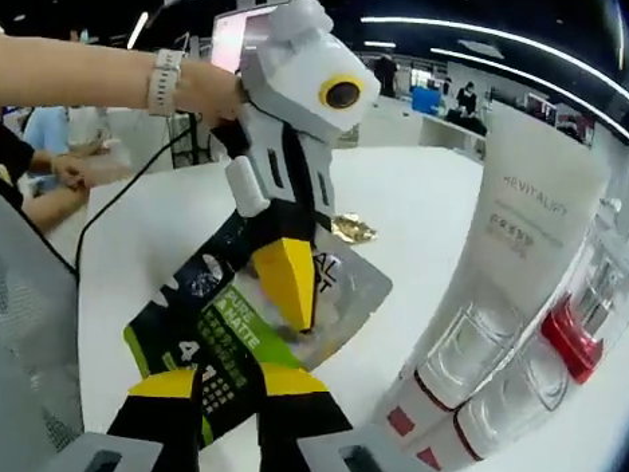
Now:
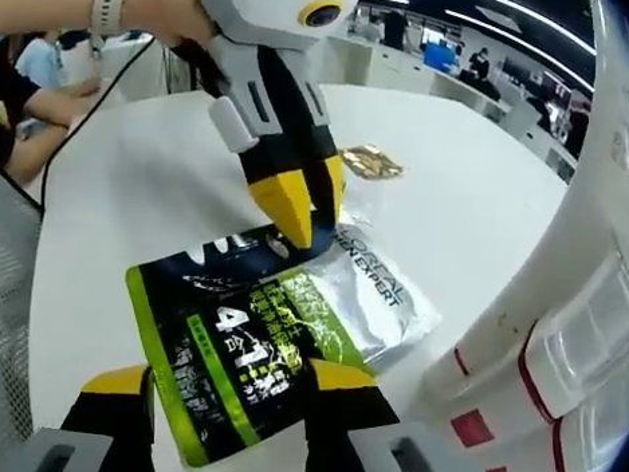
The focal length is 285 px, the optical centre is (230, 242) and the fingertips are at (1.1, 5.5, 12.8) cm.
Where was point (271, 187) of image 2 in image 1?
[275, 252]
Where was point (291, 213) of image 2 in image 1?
[291, 282]
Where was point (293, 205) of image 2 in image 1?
[294, 273]
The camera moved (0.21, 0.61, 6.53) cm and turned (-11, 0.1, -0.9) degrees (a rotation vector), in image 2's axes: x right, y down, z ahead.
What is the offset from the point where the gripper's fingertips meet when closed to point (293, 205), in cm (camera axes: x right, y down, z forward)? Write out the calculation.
Same point in image 1: (294, 273)
Lens distortion: too large to triangulate
Depth by eye ~ 15.2 cm
Right of the camera = (x - centre x) * depth / focal length = (293 - 230) * 15.2 / 285 = 3.4 cm
Down from the camera = (y - centre y) * depth / focal length = (205 - 242) * 15.2 / 285 = -2.0 cm
From the fingertips = (right, down, depth) - fingertips = (3.4, -2.0, 15.2) - (1.1, 5.5, 12.8) = (2.3, -7.5, 2.4) cm
Would the fingertips close on that exact spot? no
